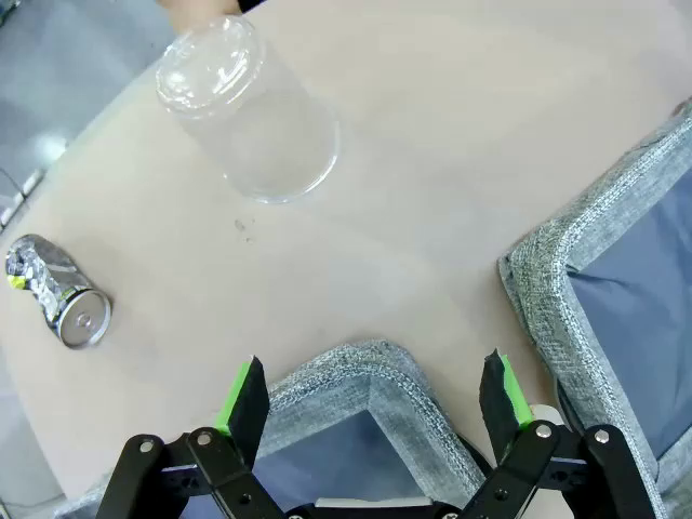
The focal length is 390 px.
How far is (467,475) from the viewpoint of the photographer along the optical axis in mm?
141

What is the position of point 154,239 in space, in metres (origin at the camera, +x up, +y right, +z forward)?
(0.020, -0.148, 0.275)

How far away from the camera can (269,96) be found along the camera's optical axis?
18.0 centimetres

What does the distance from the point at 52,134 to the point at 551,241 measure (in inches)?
76.87

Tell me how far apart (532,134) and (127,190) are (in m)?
0.311

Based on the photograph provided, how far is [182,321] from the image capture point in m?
0.263

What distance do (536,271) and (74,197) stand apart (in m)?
0.369

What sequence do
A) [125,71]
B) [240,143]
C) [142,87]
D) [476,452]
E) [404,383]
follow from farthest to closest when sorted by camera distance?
[125,71], [142,87], [476,452], [240,143], [404,383]

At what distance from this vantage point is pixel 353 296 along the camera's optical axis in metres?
0.245

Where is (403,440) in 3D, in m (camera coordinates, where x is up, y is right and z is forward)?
(-0.106, 0.033, 0.221)

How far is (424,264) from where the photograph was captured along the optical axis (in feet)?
0.785

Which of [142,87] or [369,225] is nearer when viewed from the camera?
[369,225]

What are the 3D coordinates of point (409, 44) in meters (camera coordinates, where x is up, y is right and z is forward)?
(0.163, 0.045, 0.256)

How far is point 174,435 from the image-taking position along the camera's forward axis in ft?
0.837

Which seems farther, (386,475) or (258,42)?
(386,475)

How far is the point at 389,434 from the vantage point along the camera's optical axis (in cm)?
22.4

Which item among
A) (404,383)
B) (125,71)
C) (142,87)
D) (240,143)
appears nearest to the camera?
(404,383)

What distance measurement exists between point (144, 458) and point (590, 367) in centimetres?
16.2

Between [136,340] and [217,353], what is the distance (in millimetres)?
74

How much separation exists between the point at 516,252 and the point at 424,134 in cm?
9.7

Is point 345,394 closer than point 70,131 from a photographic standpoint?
Yes

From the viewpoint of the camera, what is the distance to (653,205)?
0.688 ft

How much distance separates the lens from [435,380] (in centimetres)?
23.1
